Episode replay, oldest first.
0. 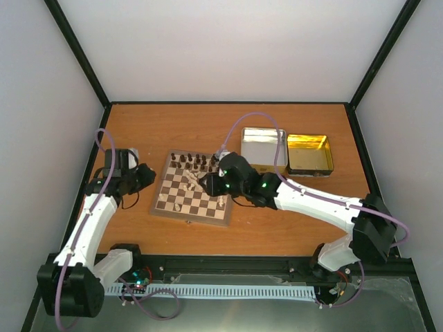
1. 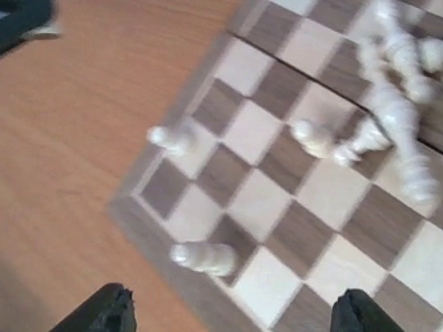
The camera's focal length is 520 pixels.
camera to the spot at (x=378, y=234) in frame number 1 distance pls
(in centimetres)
24
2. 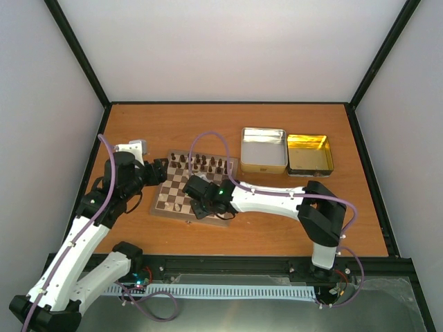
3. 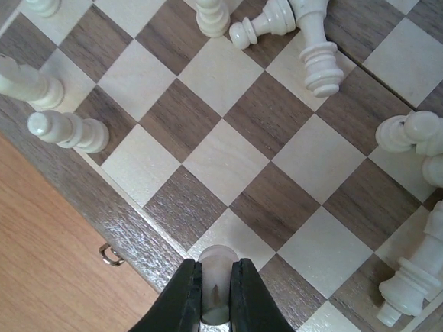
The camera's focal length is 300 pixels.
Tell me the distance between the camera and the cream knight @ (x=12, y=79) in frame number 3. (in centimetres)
12
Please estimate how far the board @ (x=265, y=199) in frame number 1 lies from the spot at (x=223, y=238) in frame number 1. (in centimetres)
3
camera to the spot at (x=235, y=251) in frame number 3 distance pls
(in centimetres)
14
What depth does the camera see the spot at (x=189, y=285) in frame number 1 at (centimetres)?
30
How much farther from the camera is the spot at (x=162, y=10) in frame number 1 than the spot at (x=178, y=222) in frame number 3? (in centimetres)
26
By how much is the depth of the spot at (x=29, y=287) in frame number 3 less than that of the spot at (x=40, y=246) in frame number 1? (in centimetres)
23
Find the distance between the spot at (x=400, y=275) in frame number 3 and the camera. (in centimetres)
12
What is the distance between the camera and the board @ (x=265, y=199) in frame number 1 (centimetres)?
28
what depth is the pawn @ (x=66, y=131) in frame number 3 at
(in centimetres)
12
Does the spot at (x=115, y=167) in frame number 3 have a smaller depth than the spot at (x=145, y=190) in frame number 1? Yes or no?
Yes
